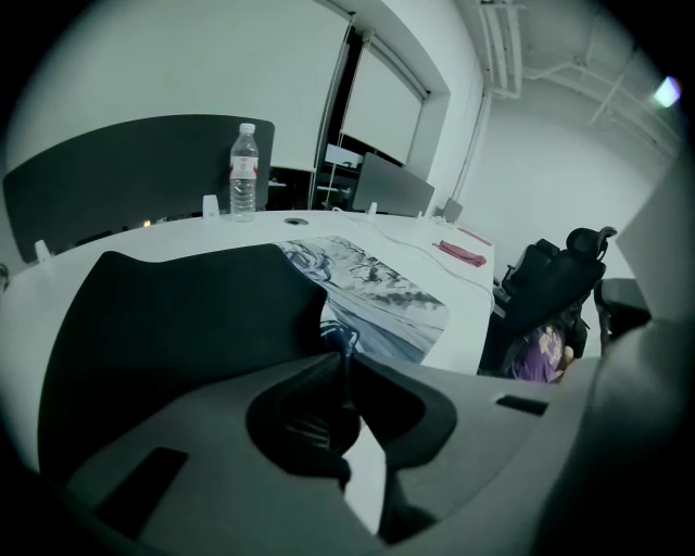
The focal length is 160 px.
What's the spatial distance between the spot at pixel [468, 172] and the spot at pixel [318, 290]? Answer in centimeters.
~254.2 centimeters
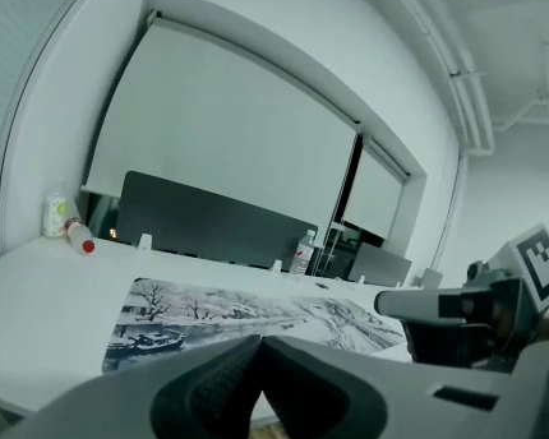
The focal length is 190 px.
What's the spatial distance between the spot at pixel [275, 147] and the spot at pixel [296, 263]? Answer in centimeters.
~55.8 centimeters
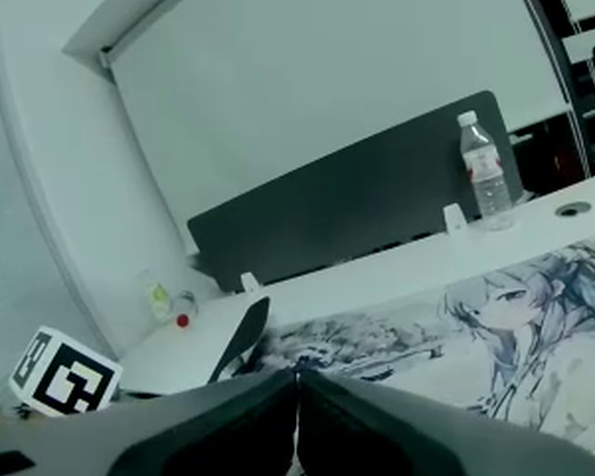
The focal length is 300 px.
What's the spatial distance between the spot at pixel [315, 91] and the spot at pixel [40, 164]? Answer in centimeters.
~79.4 centimeters
